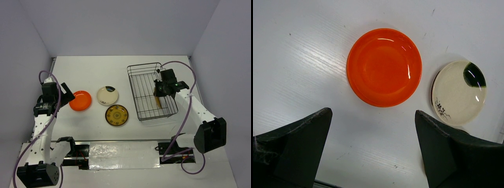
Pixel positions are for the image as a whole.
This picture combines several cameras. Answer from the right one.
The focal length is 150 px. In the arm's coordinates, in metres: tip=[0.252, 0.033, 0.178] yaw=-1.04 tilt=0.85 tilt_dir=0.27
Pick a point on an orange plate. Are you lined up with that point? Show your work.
Orange plate: pixel (384, 66)
Spot straight below the gripper: (352, 98)
Error right in the picture ≈ 0.063 m
Error up in the picture ≈ 0.064 m
Picture right, in the arm's axes = (cos(yaw), sin(yaw)) = (cos(-1.04), sin(-1.04)) = (0.506, -0.862)
Picture up, in the arm's axes = (-sin(yaw), cos(yaw)) = (0.862, 0.506)
Move = error right * picture right + error up * picture up = 0.063 * (0.506, -0.862) + 0.064 * (0.862, 0.506) = (0.087, -0.022) m
Goal = tip + move = (0.252, 0.033) + (0.087, -0.022) = (0.339, 0.011) m
Distance to move = sqrt(0.087^2 + (-0.022)^2) = 0.090 m
Lined up (within 0.02 m)? 0.090 >= 0.02, so no
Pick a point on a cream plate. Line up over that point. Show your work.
Cream plate: pixel (459, 92)
Spot straight below the gripper: (352, 98)
Error right in the picture ≈ 0.251 m
Error up in the picture ≈ 0.010 m
Picture right, in the arm's axes = (cos(yaw), sin(yaw)) = (cos(-1.04), sin(-1.04)) = (0.506, -0.862)
Picture up, in the arm's axes = (-sin(yaw), cos(yaw)) = (0.862, 0.506)
Move = error right * picture right + error up * picture up = 0.251 * (0.506, -0.862) + 0.010 * (0.862, 0.506) = (0.136, -0.211) m
Goal = tip + move = (0.252, 0.033) + (0.136, -0.211) = (0.388, -0.178) m
Distance to move = sqrt(0.136^2 + (-0.211)^2) = 0.251 m
Lined up to begin with (within 0.02 m)? 0.251 >= 0.02, so no
